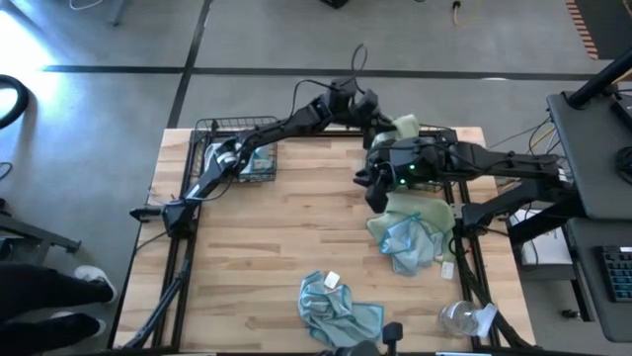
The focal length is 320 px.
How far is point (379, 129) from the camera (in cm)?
87.9
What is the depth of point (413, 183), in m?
0.673
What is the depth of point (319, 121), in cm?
81.6
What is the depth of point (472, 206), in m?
0.897
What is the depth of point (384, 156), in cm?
65.3
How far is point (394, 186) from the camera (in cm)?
70.8
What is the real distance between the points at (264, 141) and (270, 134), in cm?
2.3
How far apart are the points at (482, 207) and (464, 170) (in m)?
0.346
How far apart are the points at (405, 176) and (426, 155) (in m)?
0.101
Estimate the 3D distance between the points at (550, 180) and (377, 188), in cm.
34.7
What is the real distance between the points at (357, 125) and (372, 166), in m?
0.167
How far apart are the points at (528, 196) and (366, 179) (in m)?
0.384
